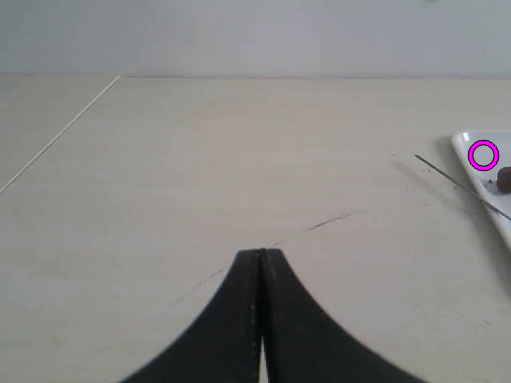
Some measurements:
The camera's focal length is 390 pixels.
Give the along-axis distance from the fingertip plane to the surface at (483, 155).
33.2 cm
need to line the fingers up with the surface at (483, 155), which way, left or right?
right
